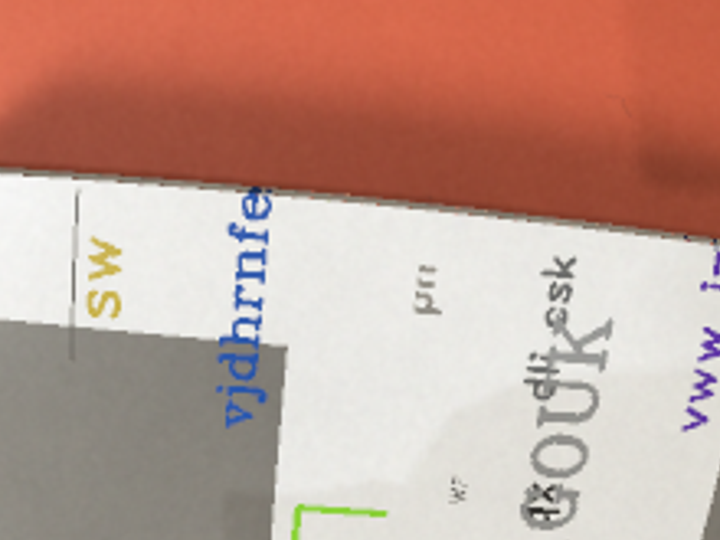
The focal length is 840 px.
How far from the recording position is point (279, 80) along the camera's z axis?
168 millimetres

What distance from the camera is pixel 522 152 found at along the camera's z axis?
0.175 metres

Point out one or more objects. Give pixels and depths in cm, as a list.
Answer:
- book [315, 443]: 16.6 cm

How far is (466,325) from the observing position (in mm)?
164

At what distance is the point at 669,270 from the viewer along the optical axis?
165 millimetres

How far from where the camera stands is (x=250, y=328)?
0.161 m

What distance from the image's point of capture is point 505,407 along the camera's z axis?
0.549ft

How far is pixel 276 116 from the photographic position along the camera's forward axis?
0.170 m
